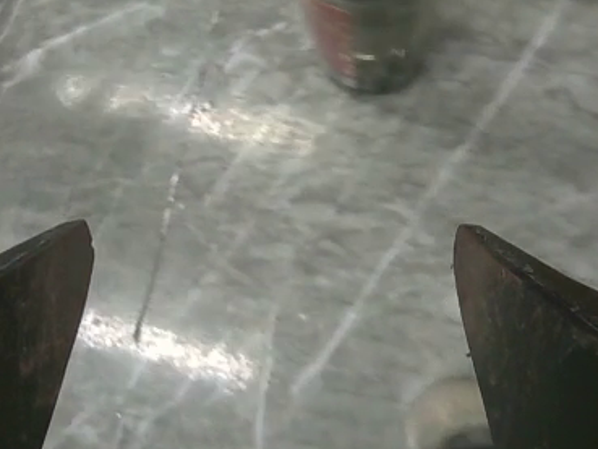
Query: In terms of distance from the camera, does point column 52, row 372 exceed point column 245, row 12? Return a boolean.
Result: False
Query: Estimate the camera's range to point column 295, row 444.
Result: Roughly 373 millimetres.
Query: Of point column 114, row 362 and point column 516, row 310, which is a longer way from the camera?
Result: Point column 114, row 362.
Query: If I'm looking through this camera, how far away is point column 248, row 0?
Result: Roughly 380 millimetres.
Query: I want to know how far point column 133, row 282 is from point column 245, row 12.
Result: Roughly 178 millimetres.
Query: Point column 248, row 0 to point column 114, row 362, how far?
Result: Roughly 233 millimetres.
